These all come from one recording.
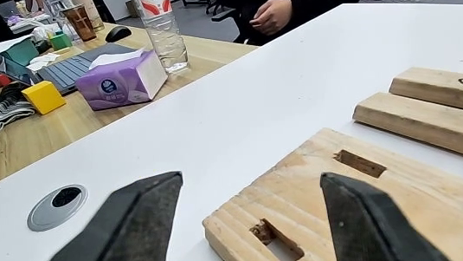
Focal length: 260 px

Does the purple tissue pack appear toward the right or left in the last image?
left

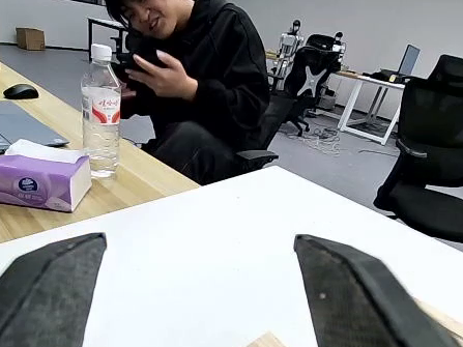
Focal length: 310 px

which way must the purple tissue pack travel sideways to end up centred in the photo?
right

